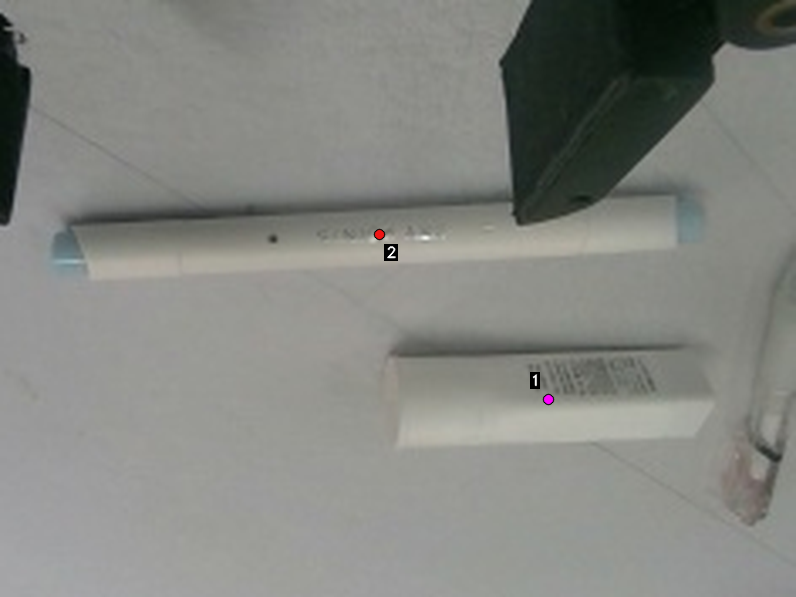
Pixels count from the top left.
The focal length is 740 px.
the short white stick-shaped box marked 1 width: 23 millimetres.
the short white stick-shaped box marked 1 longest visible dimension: 89 millimetres.
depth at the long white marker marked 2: 164 millimetres.
